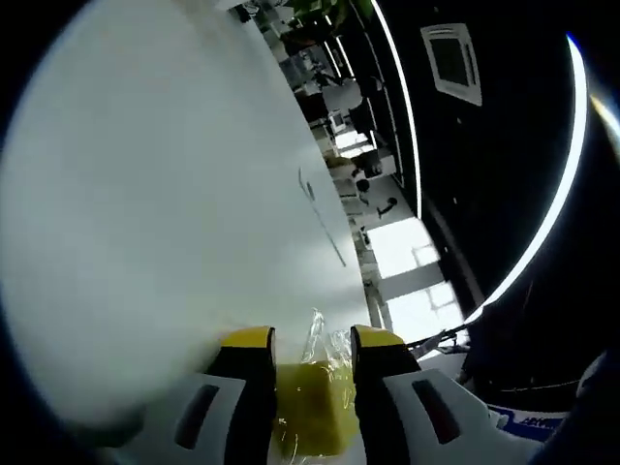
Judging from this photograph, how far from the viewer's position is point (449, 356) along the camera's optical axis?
10.690 ft

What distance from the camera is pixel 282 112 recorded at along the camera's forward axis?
39.9 cm

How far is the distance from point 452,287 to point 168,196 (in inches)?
224.26

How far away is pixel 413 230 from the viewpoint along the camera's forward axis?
545.0cm

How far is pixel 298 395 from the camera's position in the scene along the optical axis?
9.0 cm

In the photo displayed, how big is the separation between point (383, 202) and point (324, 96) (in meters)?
4.643

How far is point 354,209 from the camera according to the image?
3.122m

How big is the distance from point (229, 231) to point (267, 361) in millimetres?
86

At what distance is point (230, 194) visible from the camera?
139 millimetres

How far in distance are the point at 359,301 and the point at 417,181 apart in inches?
193.90

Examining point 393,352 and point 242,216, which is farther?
point 242,216

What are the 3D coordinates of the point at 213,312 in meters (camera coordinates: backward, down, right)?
(-0.090, 0.041, -0.051)

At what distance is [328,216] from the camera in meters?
0.553

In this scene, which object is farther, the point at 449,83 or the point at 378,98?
the point at 378,98

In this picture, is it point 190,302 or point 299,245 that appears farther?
point 299,245

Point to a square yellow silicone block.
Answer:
(310, 415)

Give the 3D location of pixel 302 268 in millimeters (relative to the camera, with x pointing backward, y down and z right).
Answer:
(-239, 43, -13)

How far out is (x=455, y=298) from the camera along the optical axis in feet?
13.502
